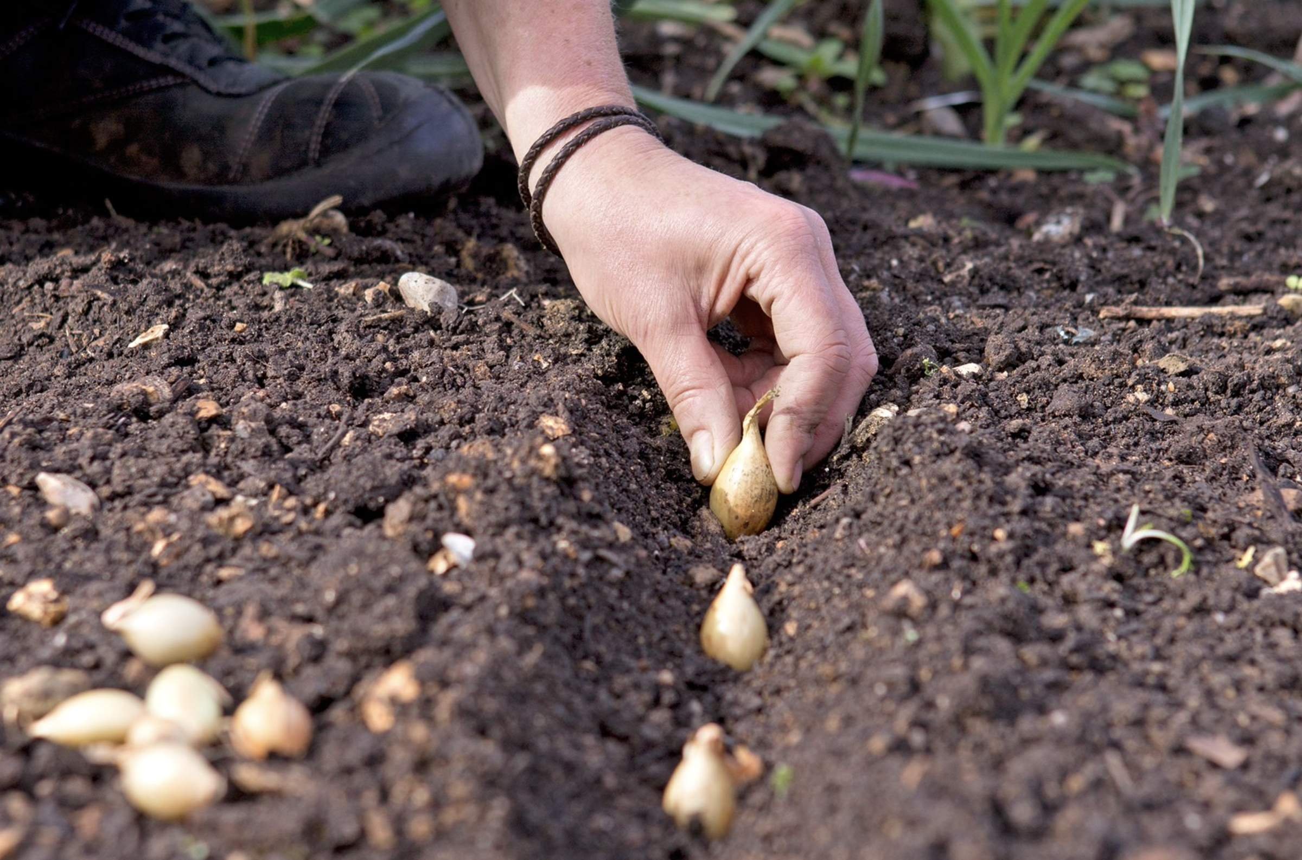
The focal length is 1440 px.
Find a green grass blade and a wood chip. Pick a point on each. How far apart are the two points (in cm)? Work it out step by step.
Green grass blade: at (887, 141), depth ≈ 79.3 cm
Wood chip: at (1177, 311), depth ≈ 61.9 cm
Difference in the image plane ≈ 14.5 cm
Depth difference = 79.3 - 61.9 = 17.4 cm
Straight-line distance = √(difference in the image plane² + depth difference²) = √(14.5² + 17.4²) = 22.6 cm
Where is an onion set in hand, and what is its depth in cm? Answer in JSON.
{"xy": [746, 480], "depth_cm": 48.6}
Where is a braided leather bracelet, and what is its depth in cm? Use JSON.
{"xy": [564, 155], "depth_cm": 53.0}
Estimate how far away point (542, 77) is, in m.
0.550
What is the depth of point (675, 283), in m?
0.504
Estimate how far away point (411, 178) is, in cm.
66.7
